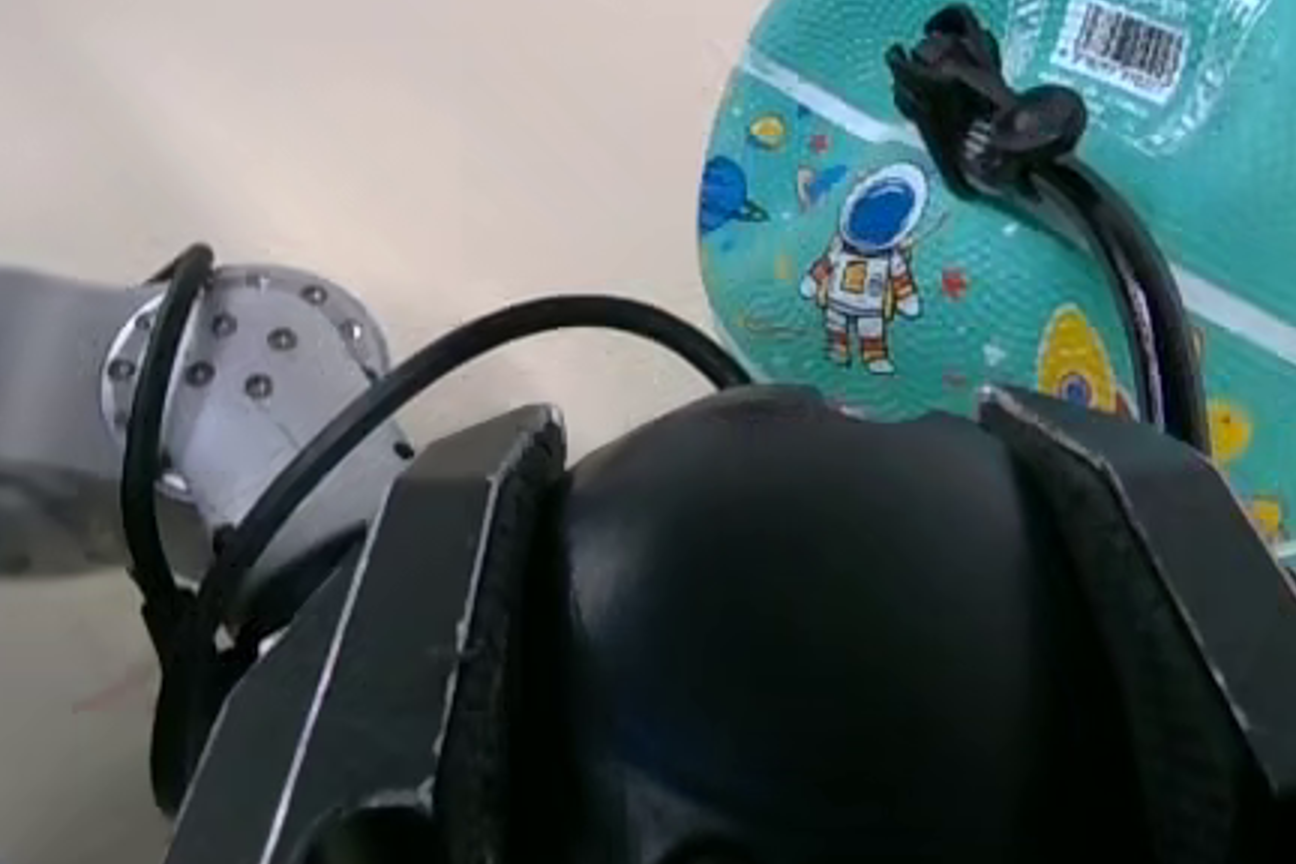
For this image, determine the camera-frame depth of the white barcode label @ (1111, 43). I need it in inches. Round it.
About 9 inches.
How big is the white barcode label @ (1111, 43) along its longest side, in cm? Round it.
2 centimetres, roughly.
